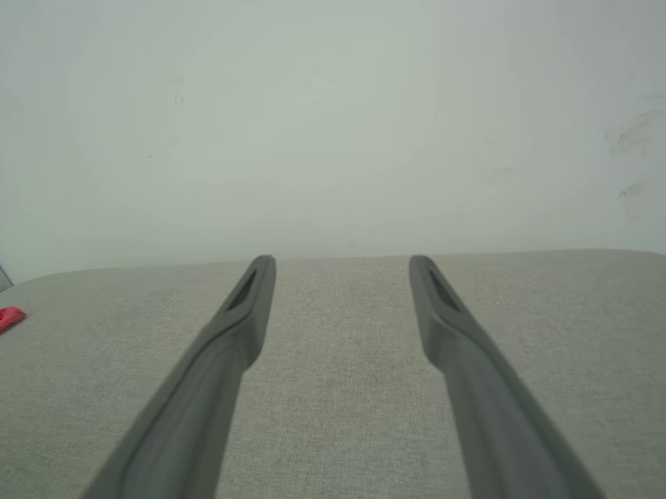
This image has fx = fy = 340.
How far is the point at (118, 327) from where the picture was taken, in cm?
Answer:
41.8 centimeters
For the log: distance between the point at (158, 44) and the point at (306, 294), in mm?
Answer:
497 millimeters
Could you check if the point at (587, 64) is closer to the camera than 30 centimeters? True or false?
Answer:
false
